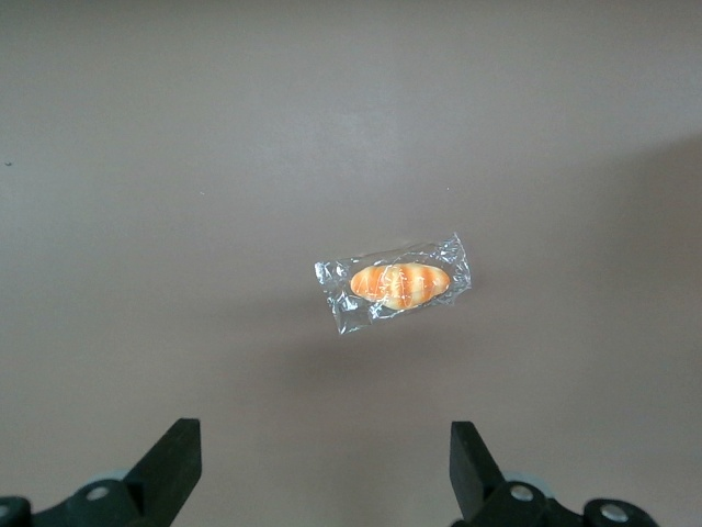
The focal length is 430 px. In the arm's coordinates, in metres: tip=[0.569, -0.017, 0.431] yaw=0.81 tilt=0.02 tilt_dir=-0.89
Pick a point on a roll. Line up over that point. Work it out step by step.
Roll: at (399, 283)
Going straight down, the gripper lands at: (344, 251)
Offset right in the image ~ 0.073 m
Offset up in the image ~ -0.040 m
Image right, in the arm's axes = (cos(yaw), sin(yaw)) = (cos(0.81), sin(0.81)) = (0.689, 0.724)
Image up, in the arm's axes = (-sin(yaw), cos(yaw)) = (-0.724, 0.689)
Move = offset right * image right + offset up * image up = 0.073 * (0.689, 0.724) + (-0.040) * (-0.724, 0.689) = (0.079, 0.025) m
Target = tip + move = (0.569, -0.017) + (0.079, 0.025) = (0.648, 0.008) m
Distance to move = sqrt(0.079**2 + 0.025**2) = 0.083 m
Lined up already (within 0.02 m)? 0.083 >= 0.02, so no
